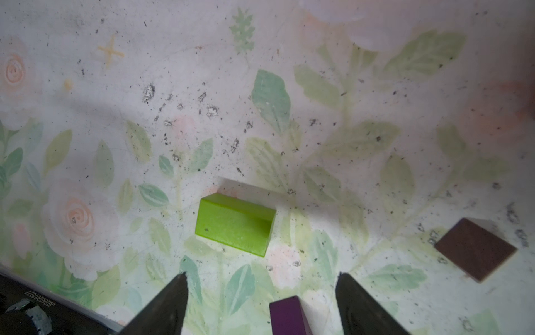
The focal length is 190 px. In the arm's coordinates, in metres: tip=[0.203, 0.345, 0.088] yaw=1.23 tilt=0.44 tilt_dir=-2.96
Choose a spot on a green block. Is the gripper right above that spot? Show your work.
Green block: at (235, 224)
Spot straight below the gripper: (280, 228)
Gap right in the image ~ -0.031 m
Gap up in the image ~ 0.010 m
Image right, in the arm's axes = (cos(yaw), sin(yaw)) = (cos(1.23), sin(1.23)) = (0.334, 0.942)
Image up, in the arm's axes = (-sin(yaw), cos(yaw)) = (-0.942, 0.334)
Move = gap right * image right + gap up * image up = -0.031 * (0.334, 0.942) + 0.010 * (-0.942, 0.334) = (-0.020, -0.026) m
Target = tip + move = (0.203, 0.345) + (-0.020, -0.026) = (0.183, 0.319) m
Distance to move = sqrt((-0.020)**2 + (-0.026)**2) = 0.033 m
Lined up (within 0.02 m)? 0.033 >= 0.02, so no
